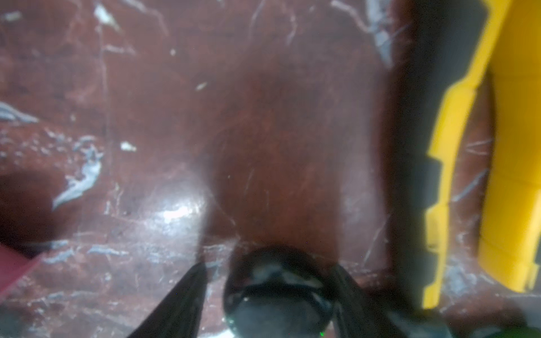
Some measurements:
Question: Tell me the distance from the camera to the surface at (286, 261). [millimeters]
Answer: 81 mm

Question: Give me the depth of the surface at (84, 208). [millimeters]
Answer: 84 mm

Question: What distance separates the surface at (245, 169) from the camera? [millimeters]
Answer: 78 mm

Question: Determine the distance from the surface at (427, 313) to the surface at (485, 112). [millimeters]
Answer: 84 mm

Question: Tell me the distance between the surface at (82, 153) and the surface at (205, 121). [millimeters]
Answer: 52 mm

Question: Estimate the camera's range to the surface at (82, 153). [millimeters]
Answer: 75 mm

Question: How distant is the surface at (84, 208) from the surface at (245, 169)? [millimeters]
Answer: 74 mm

